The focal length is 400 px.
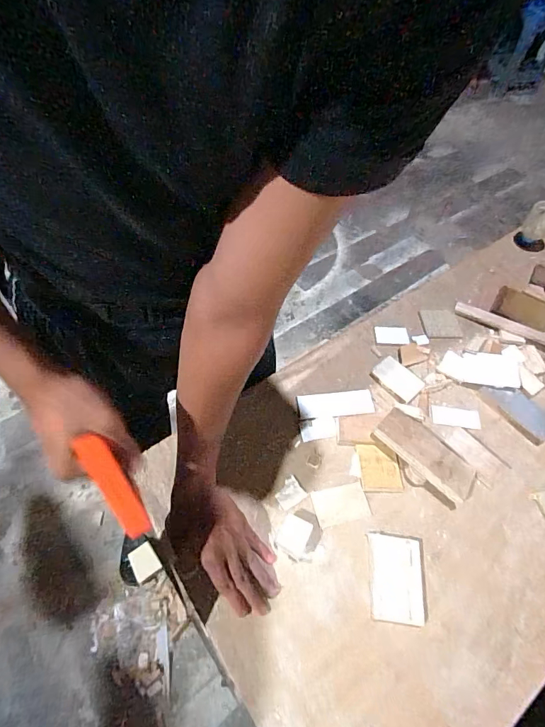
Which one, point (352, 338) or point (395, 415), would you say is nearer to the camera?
point (395, 415)

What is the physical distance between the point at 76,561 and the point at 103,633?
0.217m

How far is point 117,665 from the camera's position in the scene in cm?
104.3

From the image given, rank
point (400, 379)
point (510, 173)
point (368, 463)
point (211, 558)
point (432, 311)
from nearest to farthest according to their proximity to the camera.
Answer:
point (211, 558)
point (368, 463)
point (400, 379)
point (432, 311)
point (510, 173)

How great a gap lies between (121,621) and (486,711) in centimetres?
96.5

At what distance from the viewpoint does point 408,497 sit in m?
0.584

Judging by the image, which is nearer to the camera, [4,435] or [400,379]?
[400,379]

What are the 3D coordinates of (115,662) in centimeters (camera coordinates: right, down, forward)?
(-41.1, 78.6, 104.5)

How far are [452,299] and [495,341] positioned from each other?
0.113 metres

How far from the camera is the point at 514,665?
1.577 feet

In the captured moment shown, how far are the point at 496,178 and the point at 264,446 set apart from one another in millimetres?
2413

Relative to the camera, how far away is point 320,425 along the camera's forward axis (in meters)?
0.631

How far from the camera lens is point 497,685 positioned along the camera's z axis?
470 mm

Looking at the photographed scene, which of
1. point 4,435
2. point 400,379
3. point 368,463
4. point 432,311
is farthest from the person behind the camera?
point 4,435

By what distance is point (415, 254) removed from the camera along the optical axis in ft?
6.252

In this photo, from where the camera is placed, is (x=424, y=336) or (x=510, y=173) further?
(x=510, y=173)

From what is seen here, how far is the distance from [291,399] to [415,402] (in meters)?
0.205

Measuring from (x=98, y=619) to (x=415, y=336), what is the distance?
1.127 m

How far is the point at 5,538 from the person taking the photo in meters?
1.199

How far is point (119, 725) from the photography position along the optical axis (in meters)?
0.987

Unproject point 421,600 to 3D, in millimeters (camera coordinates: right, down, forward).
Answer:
(189, 299, 507)

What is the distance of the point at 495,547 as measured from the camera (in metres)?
0.554

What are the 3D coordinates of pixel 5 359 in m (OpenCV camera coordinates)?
(-0.226, -0.004, 0.334)
